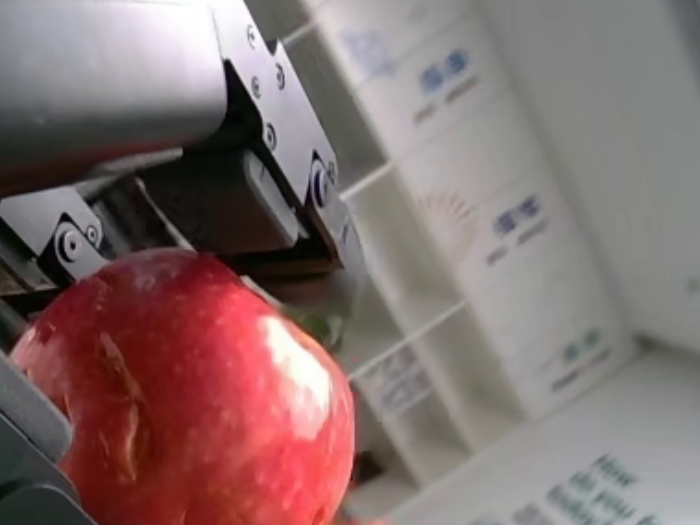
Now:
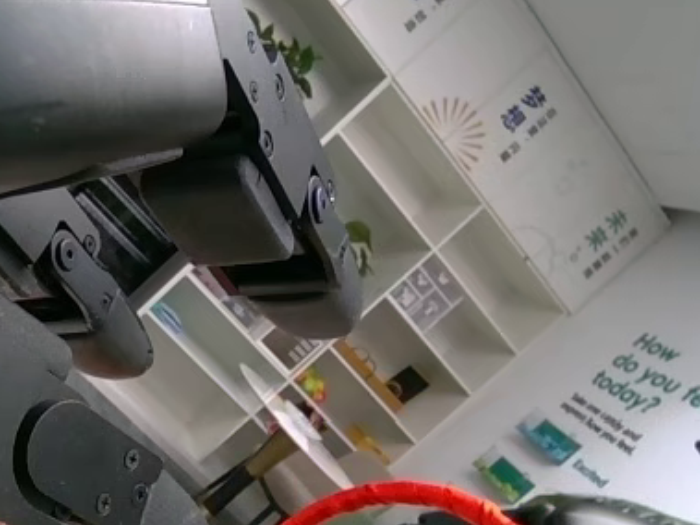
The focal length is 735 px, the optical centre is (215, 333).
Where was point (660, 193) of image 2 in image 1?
[635, 319]
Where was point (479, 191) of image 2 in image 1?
[462, 287]
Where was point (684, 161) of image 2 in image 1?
[662, 292]
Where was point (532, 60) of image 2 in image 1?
[530, 171]
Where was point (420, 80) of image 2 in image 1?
[421, 171]
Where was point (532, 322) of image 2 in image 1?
[495, 425]
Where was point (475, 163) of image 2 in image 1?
[462, 260]
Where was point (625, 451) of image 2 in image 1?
out of view
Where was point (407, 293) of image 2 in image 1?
[376, 376]
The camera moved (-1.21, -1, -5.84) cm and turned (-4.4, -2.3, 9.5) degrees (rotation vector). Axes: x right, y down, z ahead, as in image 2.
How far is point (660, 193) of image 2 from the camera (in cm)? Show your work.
Match in image 1: (635, 319)
Lens distortion: small
With the camera's turn undone = (635, 319) rotated by (4.4, 2.3, -9.5) degrees = (665, 187)
Disparity in y = 187 - 193 = -6 px, too small to triangulate
Depth by eye ≈ 354.2 cm
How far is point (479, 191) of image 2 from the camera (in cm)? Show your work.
Match in image 1: (462, 287)
Lens distortion: small
With the camera's turn undone = (462, 287) rotated by (4.4, 2.3, -9.5) degrees = (482, 185)
Disparity in y = 185 - 191 = -6 px, too small to triangulate
Depth by eye ≈ 345.3 cm
